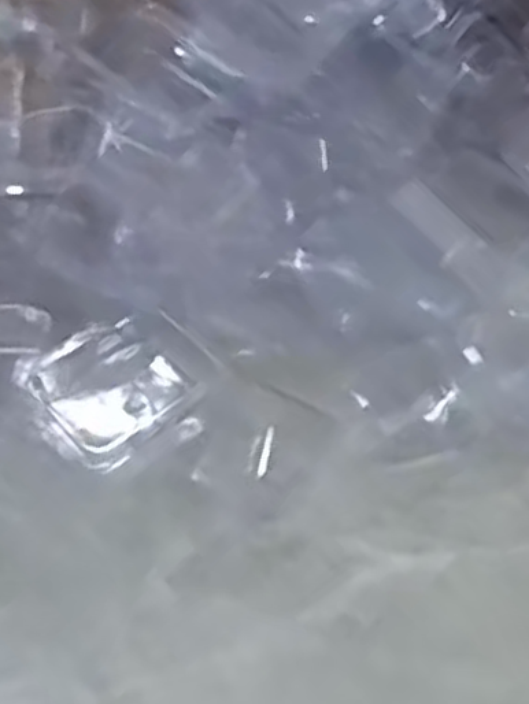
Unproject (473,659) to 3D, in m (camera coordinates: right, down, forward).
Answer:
(0.085, 0.124, 0.427)

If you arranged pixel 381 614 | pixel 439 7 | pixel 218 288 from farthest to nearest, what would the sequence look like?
pixel 439 7, pixel 218 288, pixel 381 614

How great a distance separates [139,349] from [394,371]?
13.4cm

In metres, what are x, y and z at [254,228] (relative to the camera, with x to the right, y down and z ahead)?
(-0.006, -0.068, 0.539)

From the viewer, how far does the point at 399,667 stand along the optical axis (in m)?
0.42

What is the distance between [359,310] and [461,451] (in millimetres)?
91

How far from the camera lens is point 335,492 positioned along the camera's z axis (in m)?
0.48

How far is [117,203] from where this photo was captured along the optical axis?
542mm

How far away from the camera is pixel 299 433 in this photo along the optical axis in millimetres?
497

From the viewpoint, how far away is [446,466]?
490mm

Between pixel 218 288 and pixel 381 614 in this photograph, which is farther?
pixel 218 288

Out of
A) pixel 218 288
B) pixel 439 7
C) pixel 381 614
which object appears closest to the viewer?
pixel 381 614

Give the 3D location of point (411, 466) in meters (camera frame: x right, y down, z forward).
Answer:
(0.070, 0.053, 0.489)

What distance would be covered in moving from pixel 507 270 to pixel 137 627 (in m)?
0.28

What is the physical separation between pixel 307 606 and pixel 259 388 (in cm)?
11.7

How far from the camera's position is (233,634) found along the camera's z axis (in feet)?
1.41

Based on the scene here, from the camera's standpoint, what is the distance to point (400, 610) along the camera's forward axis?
1.447ft

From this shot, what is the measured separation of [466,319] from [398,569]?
0.15 m

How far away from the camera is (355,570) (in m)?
0.45

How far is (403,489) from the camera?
0.48 metres

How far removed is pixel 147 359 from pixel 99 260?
6.1 cm

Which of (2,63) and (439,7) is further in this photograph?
(439,7)

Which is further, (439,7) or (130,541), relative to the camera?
(439,7)
